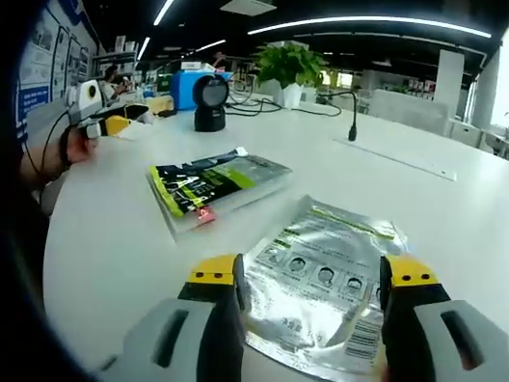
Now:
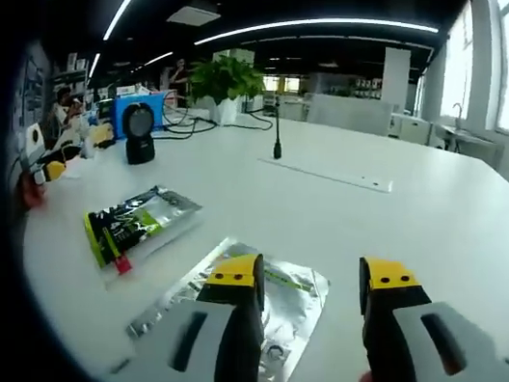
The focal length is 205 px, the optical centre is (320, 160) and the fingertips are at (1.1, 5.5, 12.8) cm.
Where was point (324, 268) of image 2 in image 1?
[403, 225]
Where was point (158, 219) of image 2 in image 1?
[248, 176]
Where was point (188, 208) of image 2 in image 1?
[278, 170]
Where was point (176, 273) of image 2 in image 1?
[270, 227]
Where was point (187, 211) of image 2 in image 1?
[277, 173]
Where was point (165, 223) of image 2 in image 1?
[256, 180]
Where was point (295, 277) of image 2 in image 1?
[380, 229]
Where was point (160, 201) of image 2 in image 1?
[245, 161]
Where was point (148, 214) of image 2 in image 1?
[235, 171]
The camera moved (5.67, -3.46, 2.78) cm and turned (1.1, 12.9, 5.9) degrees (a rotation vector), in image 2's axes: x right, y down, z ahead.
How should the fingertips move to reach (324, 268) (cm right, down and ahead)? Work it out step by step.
Match in image 1: (403, 225)
Lens distortion: large, but it mostly cancels out here
With the camera's turn undone = (403, 225) rotated by (-1.1, -12.9, -5.9) degrees = (359, 219)
Parallax in y = 219 − 268 = -49 px
Pixels from centre = 219 − 160 = 59 px
Depth = (focal length × move down − pixels from centre × move ahead) ÷ parallax = (205 × (-3.46) − 59 × 2.78) ÷ (-49) = (-709.3 − 164.02) ÷ (-49) = -873.32 ÷ (-49) = 17.8 cm
Right of the camera ≈ 0.4 cm
Down from the camera ≈ 10.4 cm
From the fingertips = (right, down, depth) − fingertips = (0.4, 10.4, 17.8) − (1.1, 5.5, 12.8) = (-0.7, 4.9, 5.0) cm
Is that point where the fingertips would close? no
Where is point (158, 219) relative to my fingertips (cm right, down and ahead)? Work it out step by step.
Match in image 1: (248, 176)
Lens distortion: too large to triangulate
Depth by eye ≈ 17.4 cm
Right of the camera ≈ -18.6 cm
Down from the camera ≈ 6.8 cm
From the fingertips = (right, down, depth) − fingertips = (-18.6, 6.8, 17.4) − (1.1, 5.5, 12.8) = (-19.7, 1.3, 4.6) cm
Is that point where the fingertips would close? no
